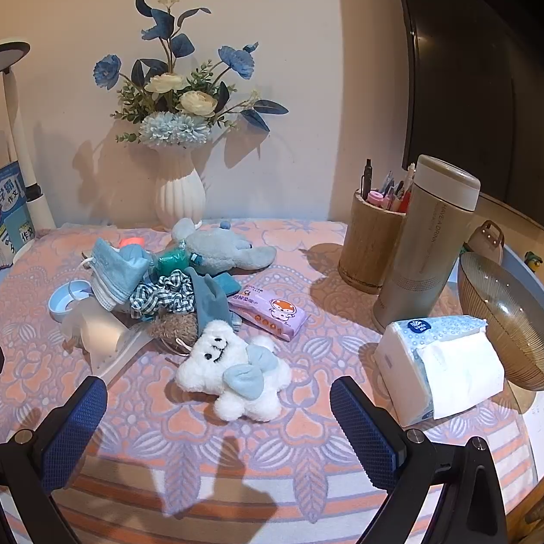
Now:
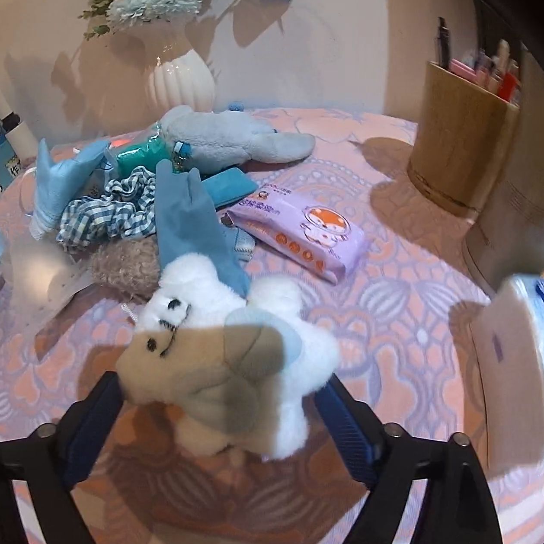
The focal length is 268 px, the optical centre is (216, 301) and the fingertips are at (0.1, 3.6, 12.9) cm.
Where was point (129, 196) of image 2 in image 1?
[176, 288]
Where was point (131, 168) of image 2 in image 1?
[169, 269]
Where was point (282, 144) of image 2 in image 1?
[255, 256]
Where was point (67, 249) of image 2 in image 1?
[142, 316]
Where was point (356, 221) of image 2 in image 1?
[300, 305]
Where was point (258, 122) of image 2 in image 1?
[238, 237]
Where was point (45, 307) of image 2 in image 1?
[113, 355]
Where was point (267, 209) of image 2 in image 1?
[250, 301]
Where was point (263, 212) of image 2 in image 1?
[247, 303]
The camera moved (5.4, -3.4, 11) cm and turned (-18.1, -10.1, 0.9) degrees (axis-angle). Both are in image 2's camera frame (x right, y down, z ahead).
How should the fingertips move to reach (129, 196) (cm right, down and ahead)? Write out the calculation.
Match in image 1: (176, 288)
Lens distortion: too large to triangulate
Depth ≈ 13.8 cm
Right of the camera ≈ -4.9 cm
Down from the camera ≈ -6.0 cm
From the fingertips = (right, down, depth) - fingertips = (-4.9, -6.0, 13.8) - (0.1, 3.6, 12.9) = (-5.0, -9.6, 0.9) cm
Between the fingers? no
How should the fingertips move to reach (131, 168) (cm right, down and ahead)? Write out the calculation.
Match in image 1: (169, 269)
Lens distortion: too large to triangulate
Depth ≈ 15.6 cm
Right of the camera ≈ -5.7 cm
Down from the camera ≈ -8.9 cm
From the fingertips = (right, down, depth) - fingertips = (-5.7, -8.9, 15.6) - (0.1, 3.6, 12.9) = (-5.8, -12.5, 2.7) cm
Between the fingers? no
